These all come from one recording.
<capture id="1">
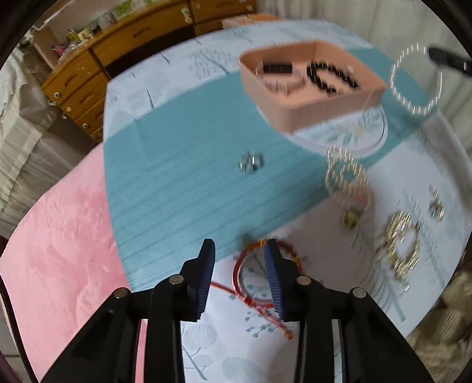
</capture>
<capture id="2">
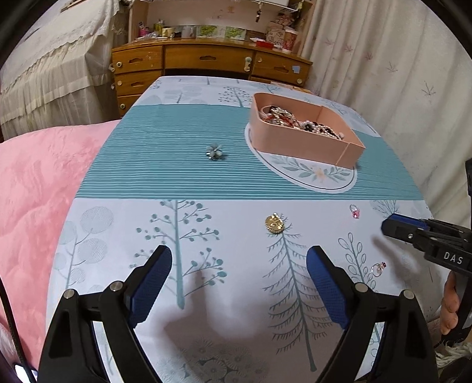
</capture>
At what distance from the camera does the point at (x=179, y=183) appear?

Roughly 201 millimetres.

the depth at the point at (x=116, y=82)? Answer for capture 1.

Roughly 302 millimetres.

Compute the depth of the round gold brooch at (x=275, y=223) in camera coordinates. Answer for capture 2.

Roughly 180 millimetres.

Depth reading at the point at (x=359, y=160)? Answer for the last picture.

Roughly 304 millimetres.

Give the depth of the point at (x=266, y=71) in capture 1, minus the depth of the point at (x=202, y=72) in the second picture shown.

-662 millimetres.

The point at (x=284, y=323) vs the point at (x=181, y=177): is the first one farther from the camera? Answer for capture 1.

No.

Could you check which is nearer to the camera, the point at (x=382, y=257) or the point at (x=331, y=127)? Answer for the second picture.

The point at (x=382, y=257).

